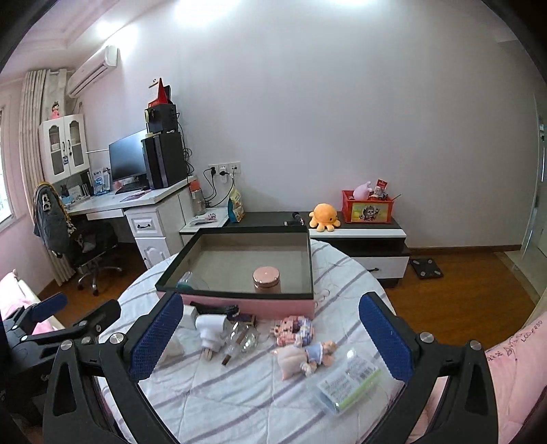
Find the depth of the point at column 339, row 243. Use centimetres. 122.2 cm
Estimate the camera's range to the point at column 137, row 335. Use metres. 0.066 m
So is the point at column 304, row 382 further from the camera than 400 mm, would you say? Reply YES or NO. NO
